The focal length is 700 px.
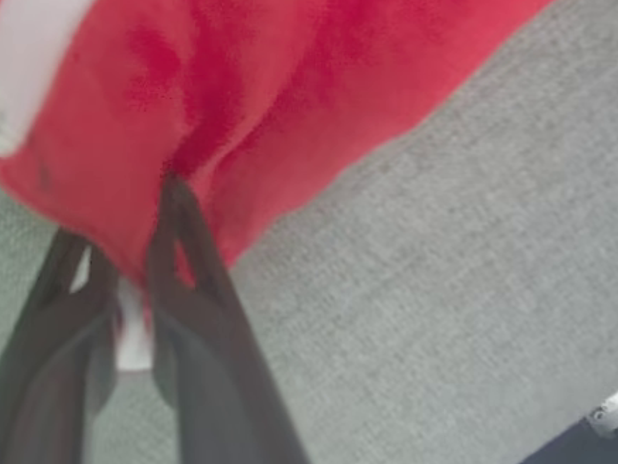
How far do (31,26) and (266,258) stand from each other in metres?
0.057

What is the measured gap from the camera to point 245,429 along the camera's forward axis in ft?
0.219

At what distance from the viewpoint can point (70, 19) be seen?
0.090 m

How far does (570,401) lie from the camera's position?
0.175m

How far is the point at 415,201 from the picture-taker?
13.1cm

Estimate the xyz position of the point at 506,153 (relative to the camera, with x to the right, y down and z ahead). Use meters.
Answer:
(0.035, -0.015, 0.133)

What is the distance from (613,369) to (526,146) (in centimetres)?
6.8

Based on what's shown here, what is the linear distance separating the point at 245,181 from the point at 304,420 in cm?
5.8

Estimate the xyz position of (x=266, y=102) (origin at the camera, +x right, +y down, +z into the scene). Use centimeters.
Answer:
(-0.6, -2.0, 10.6)

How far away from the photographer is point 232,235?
0.116 meters

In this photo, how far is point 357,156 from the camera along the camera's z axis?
121mm

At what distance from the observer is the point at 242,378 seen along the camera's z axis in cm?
7.1

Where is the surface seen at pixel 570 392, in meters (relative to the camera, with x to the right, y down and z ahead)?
(0.058, 0.035, 0.173)

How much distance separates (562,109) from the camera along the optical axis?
13.2 centimetres

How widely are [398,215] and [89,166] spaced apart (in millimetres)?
60

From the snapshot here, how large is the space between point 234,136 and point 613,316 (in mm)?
101

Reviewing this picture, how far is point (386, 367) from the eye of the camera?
0.149 metres
